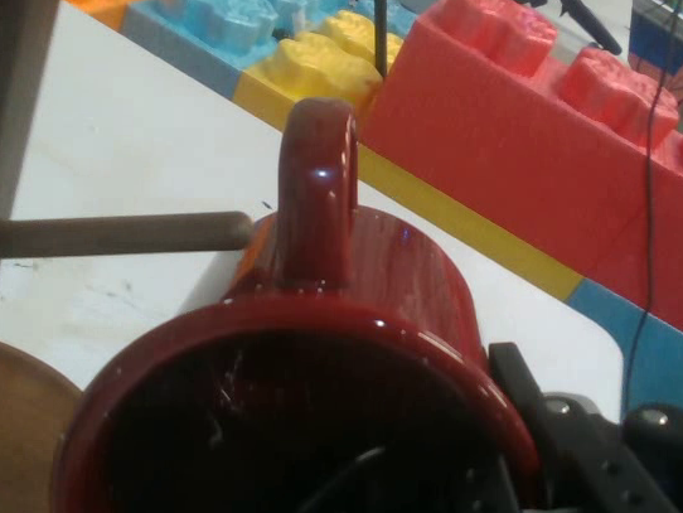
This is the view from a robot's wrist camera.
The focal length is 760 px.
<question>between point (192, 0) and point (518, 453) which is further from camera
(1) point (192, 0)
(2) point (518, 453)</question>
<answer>1</answer>
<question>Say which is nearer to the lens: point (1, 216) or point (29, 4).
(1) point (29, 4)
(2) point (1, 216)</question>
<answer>1</answer>
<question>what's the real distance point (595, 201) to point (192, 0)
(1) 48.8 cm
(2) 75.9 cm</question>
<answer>1</answer>
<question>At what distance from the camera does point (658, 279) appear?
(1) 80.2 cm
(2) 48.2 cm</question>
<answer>1</answer>
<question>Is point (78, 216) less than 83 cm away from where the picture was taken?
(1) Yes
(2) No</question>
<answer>1</answer>
